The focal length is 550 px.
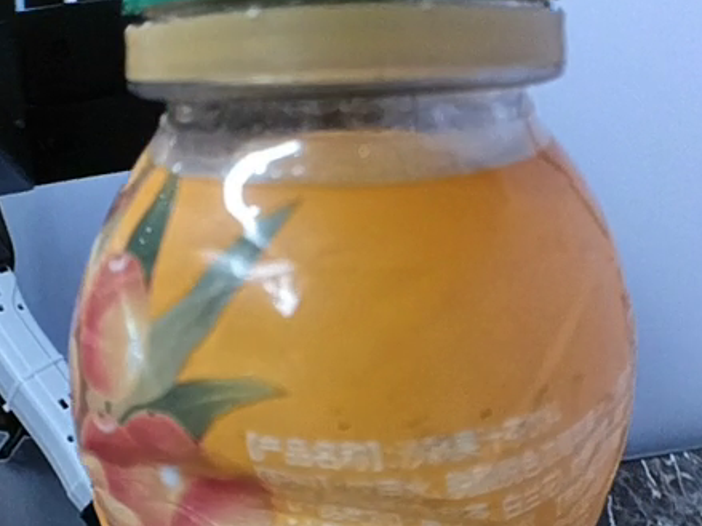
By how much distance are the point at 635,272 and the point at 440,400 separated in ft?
1.878

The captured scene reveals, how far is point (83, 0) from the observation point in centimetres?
12.7

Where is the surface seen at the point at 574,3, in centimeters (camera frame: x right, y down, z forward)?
(21.0, -24.1, 44.4)

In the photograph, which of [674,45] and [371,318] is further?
[674,45]

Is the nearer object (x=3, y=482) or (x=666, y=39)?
(x=666, y=39)

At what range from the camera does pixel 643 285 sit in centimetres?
54.4

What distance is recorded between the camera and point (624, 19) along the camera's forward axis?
1.470 ft

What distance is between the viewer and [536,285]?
5.4 cm

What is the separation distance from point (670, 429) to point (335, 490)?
731 millimetres

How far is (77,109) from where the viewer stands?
0.128m

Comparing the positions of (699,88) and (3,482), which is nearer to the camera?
(699,88)

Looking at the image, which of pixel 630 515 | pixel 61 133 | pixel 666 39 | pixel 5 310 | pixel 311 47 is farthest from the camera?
pixel 630 515

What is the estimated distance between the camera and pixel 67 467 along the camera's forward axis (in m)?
0.341

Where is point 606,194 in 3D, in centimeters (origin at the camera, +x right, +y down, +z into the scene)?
(25.8, -6.7, 50.9)

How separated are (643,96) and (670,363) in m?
0.321

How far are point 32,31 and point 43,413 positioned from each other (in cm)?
31.2

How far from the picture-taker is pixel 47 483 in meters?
0.518

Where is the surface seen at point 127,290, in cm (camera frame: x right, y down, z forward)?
(-2.4, 0.3, 5.5)

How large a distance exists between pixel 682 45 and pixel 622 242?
0.709 feet

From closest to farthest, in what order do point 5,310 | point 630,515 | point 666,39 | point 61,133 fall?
point 61,133 < point 5,310 < point 666,39 < point 630,515

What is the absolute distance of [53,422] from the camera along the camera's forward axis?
1.128 ft

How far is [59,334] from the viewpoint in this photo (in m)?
0.566
